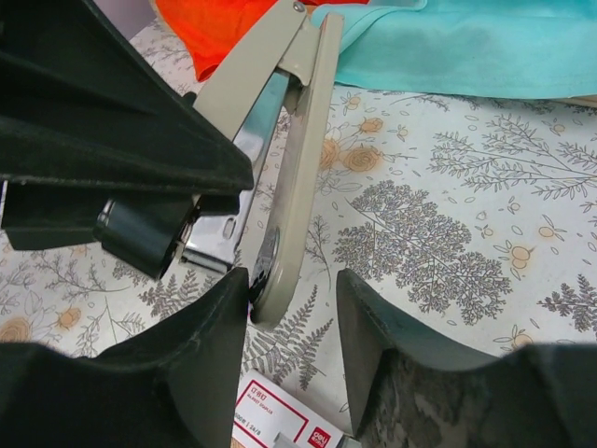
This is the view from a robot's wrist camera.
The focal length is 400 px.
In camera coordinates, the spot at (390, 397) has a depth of 64 millimeters.
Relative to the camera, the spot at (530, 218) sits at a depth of 277 millimeters.
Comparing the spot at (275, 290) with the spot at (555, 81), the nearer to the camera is the spot at (275, 290).
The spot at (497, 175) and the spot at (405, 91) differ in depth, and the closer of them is the spot at (497, 175).
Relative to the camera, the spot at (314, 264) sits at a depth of 298 millimeters.
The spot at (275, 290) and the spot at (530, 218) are 222 millimeters apart.
